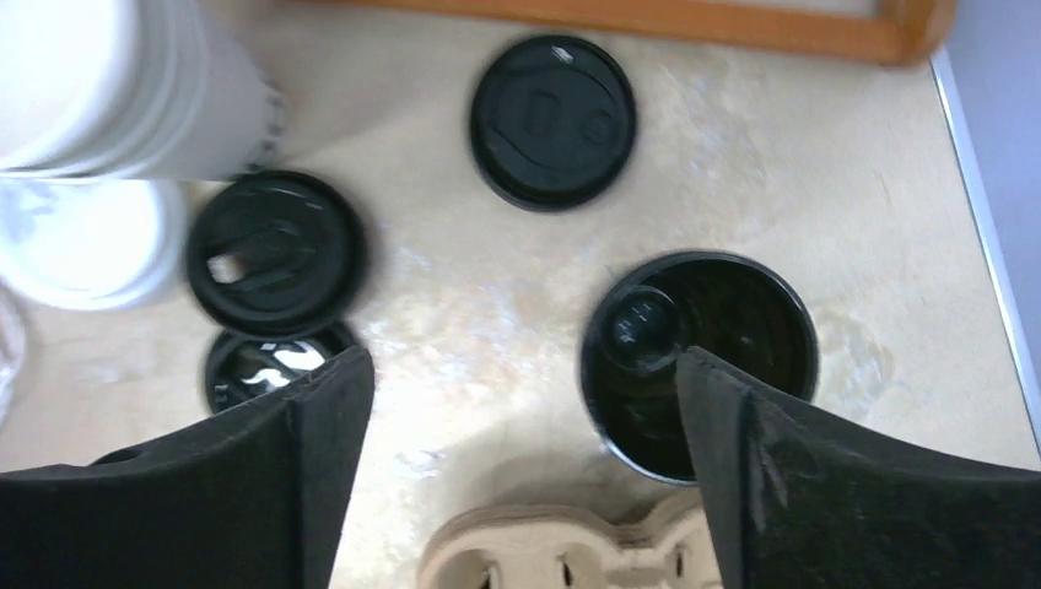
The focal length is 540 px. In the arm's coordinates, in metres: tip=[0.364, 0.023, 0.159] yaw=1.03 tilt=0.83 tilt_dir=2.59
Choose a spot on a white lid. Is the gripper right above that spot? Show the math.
White lid: pixel (70, 52)
Spot straight below the gripper: (526, 312)
Offset right in the image ≈ -0.120 m
Offset up in the image ≈ 0.082 m
Image right, in the arm's axes = (cos(yaw), sin(yaw)) = (cos(1.03), sin(1.03)) = (0.515, 0.857)
Image up, in the arm's axes = (-sin(yaw), cos(yaw)) = (-0.857, 0.515)
Move = offset right · image right + offset up · image up = -0.120 · (0.515, 0.857) + 0.082 · (-0.857, 0.515) = (-0.132, -0.061) m
Target = tip + move = (0.364, 0.023) + (-0.132, -0.061) = (0.232, -0.038) m
Distance to move = √((-0.132)² + (-0.061)²) = 0.145 m
Lined up (within 0.02 m)? 0.145 ≥ 0.02, so no
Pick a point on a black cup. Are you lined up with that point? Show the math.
Black cup: pixel (706, 300)
Spot straight below the gripper: (526, 312)
Offset right in the image ≈ 0.090 m
Offset up in the image ≈ 0.008 m
Image right, in the arm's axes = (cos(yaw), sin(yaw)) = (cos(1.03), sin(1.03)) = (0.515, 0.857)
Image up, in the arm's axes = (-sin(yaw), cos(yaw)) = (-0.857, 0.515)
Move = offset right · image right + offset up · image up = 0.090 · (0.515, 0.857) + 0.008 · (-0.857, 0.515) = (0.039, 0.081) m
Target = tip + move = (0.364, 0.023) + (0.039, 0.081) = (0.403, 0.104) m
Distance to move = √(0.039² + 0.081²) = 0.090 m
Lined up (within 0.02 m)? 0.090 ≥ 0.02, so no
